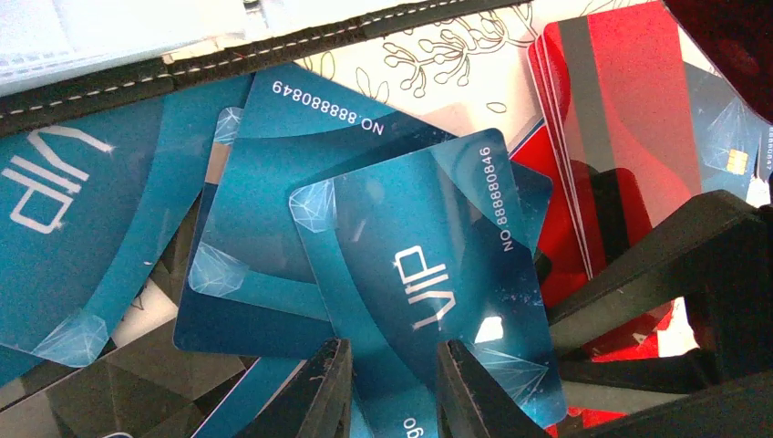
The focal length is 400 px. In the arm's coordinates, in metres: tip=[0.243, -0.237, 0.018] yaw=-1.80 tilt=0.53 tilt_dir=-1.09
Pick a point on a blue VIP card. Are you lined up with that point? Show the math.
Blue VIP card: pixel (409, 224)
Going straight down, the gripper lands at: (390, 355)
Offset right in the image ≈ 0.005 m
Offset up in the image ≈ 0.033 m
Image right, in the arm's axes = (cos(yaw), sin(yaw)) = (cos(-1.80), sin(-1.80)) = (-0.227, -0.974)
Image up, in the arm's axes = (-sin(yaw), cos(yaw)) = (0.974, -0.227)
Move = offset right · image right + offset up · image up = 0.005 · (-0.227, -0.974) + 0.033 · (0.974, -0.227) = (0.031, -0.012) m
New position = tip + move = (0.243, -0.237) + (0.031, -0.012) = (0.274, -0.249) m
Distance to move = √(0.031² + (-0.012)²) = 0.033 m
Lined up (within 0.02 m)? 0.033 ≥ 0.02, so no
